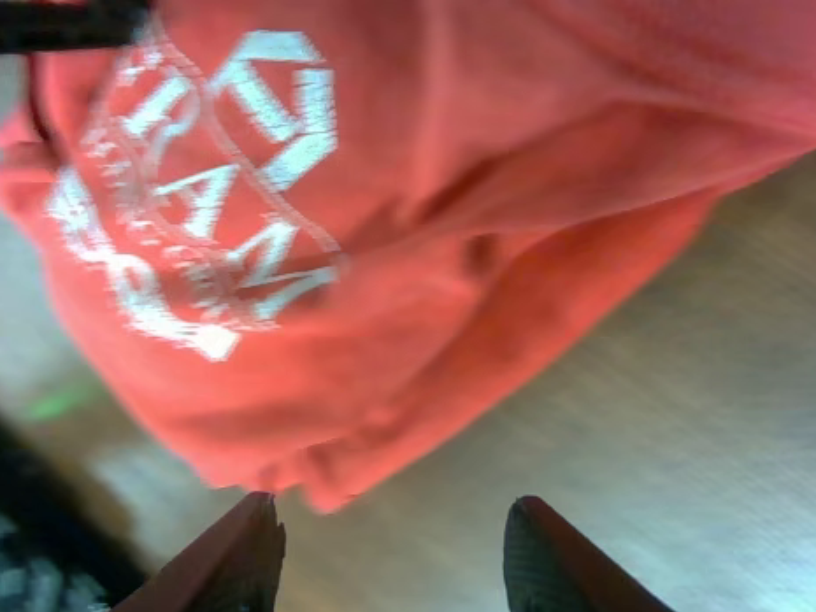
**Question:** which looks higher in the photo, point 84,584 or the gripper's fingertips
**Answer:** The gripper's fingertips.

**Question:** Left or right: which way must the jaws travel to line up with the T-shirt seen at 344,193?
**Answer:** Left.

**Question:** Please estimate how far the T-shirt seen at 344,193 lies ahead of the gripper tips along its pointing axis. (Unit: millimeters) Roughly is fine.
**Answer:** Approximately 68 millimetres.

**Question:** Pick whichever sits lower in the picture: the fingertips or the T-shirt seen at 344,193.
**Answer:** The fingertips.

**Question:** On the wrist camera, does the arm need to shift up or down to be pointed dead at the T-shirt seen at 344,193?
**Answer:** Up.

